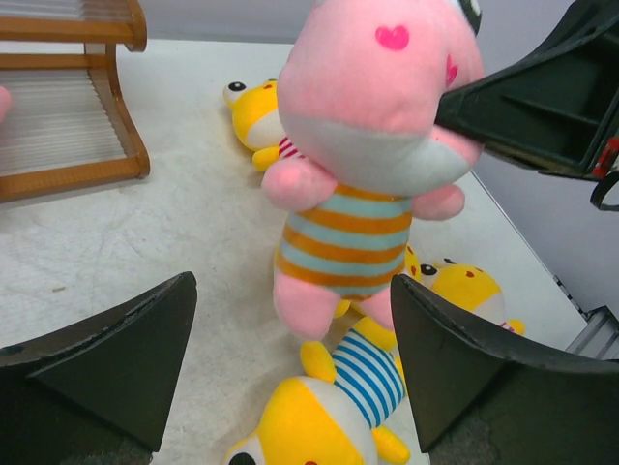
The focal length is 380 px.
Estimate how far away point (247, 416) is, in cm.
35.8
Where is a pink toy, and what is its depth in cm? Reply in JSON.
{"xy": [366, 75], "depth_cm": 16.4}
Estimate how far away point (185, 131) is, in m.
0.502
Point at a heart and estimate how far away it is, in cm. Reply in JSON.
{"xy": [394, 39], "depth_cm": 16.4}
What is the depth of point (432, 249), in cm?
58.5
